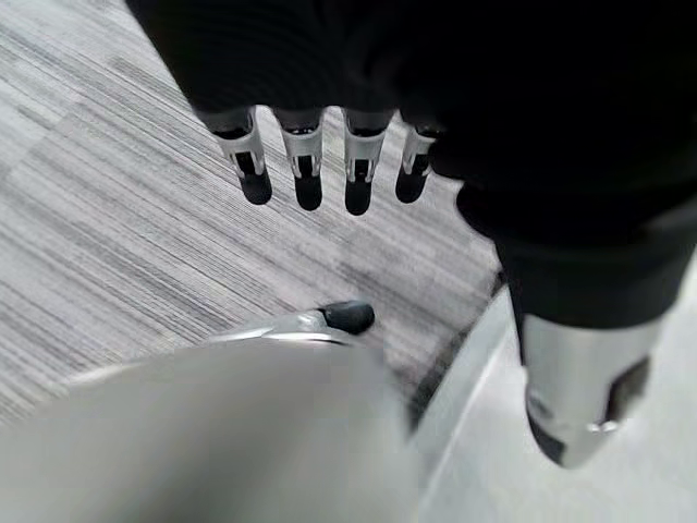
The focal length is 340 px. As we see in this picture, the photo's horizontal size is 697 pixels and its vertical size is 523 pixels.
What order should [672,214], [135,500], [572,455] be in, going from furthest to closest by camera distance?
[135,500]
[572,455]
[672,214]

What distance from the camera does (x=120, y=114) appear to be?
2.306 ft

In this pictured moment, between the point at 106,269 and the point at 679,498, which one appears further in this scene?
the point at 106,269

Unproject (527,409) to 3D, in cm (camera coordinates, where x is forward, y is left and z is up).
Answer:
(11.1, -5.5, -4.1)

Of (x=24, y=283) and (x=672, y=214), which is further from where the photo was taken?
(x=24, y=283)

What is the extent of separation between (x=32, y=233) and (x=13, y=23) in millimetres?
508

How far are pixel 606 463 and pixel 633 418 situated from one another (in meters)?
0.046

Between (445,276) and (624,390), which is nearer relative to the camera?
(624,390)

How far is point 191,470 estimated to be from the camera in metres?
0.165

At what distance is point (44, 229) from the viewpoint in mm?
641

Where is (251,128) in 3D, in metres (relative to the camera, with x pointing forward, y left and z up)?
(0.125, 0.038, 0.056)

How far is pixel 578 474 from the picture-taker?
263mm

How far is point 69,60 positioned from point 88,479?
36.71 inches

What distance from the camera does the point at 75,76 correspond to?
0.713m

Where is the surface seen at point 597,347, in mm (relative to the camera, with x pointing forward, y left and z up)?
(76, -53, -14)

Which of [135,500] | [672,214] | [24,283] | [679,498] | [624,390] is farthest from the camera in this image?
[24,283]

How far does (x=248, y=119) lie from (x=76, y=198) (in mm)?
742

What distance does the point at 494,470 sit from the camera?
289 mm

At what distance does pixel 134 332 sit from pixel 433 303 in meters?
0.558

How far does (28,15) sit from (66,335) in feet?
2.378

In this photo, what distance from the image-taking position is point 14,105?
2.257 feet

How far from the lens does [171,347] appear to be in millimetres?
619

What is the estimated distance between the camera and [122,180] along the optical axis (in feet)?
2.210
